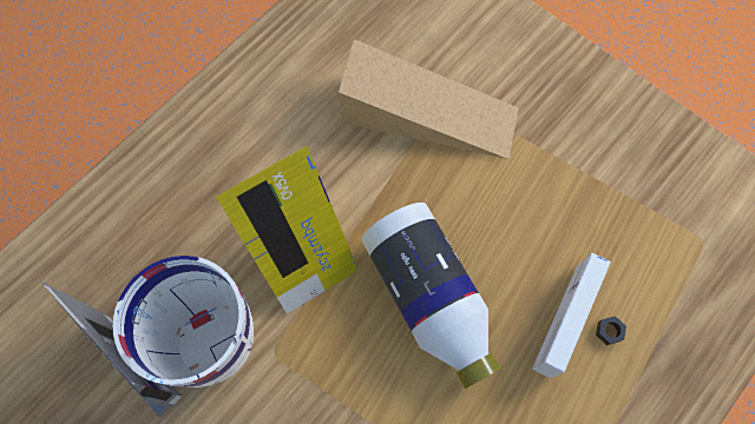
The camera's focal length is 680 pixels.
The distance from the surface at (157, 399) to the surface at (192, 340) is 61 mm.
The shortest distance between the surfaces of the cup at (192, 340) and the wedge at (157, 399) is 3 mm.
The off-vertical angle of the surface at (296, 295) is 24 degrees.
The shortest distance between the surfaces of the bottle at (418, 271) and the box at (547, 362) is 30 mm.
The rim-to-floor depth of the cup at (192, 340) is 100 mm.
